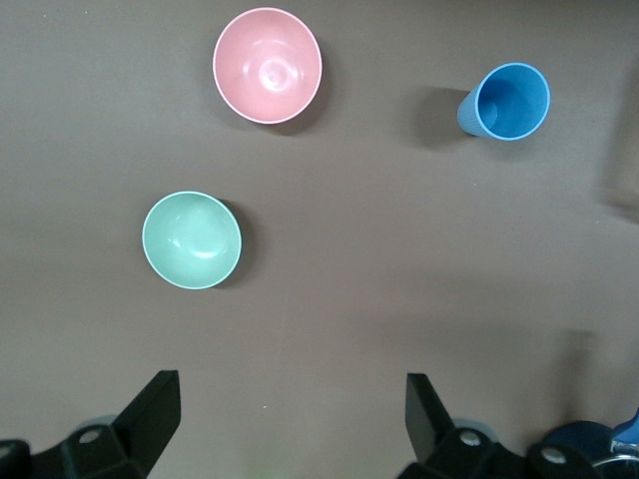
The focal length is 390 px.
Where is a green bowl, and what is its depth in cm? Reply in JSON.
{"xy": [192, 239], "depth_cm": 56.9}
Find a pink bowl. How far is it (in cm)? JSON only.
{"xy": [267, 59], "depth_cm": 51.8}
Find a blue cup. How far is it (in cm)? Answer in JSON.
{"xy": [506, 107], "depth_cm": 50.2}
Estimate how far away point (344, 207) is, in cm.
55.8
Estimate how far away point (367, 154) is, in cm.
54.4
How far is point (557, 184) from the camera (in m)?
0.543
